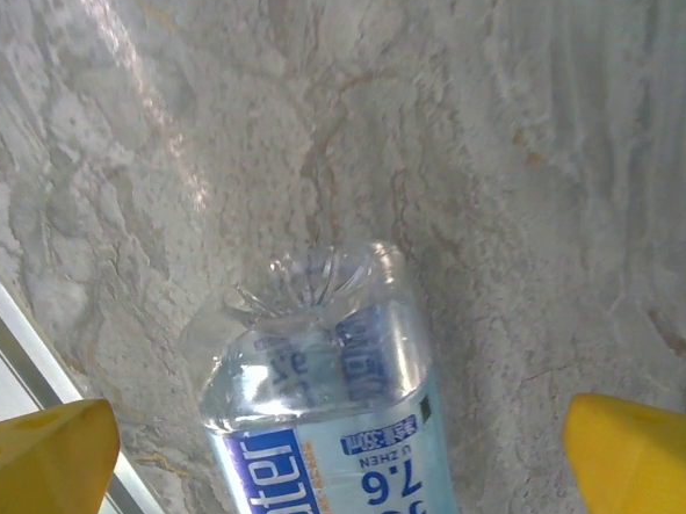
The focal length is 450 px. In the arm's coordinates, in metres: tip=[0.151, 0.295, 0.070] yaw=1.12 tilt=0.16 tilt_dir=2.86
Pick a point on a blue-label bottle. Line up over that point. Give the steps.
Blue-label bottle: at (324, 433)
Where the gripper would land: (342, 415)
Gap right in the picture ≈ -0.004 m
Gap up in the picture ≈ -0.004 m
Picture right, in the arm's axes = (cos(yaw), sin(yaw)) = (cos(1.12), sin(1.12)) = (0.436, 0.900)
Picture up, in the arm's axes = (-sin(yaw), cos(yaw)) = (-0.900, 0.436)
Move = gap right * picture right + gap up * picture up = -0.004 * (0.436, 0.900) + (-0.004) * (-0.900, 0.436) = (0.002, -0.005) m
New position = tip + move = (0.151, 0.295) + (0.002, -0.005) = (0.153, 0.290) m
Length of the move = sqrt(0.002^2 + (-0.005)^2) = 0.005 m
Lined up before moving (within 0.02 m)? 0.005 < 0.02, so yes
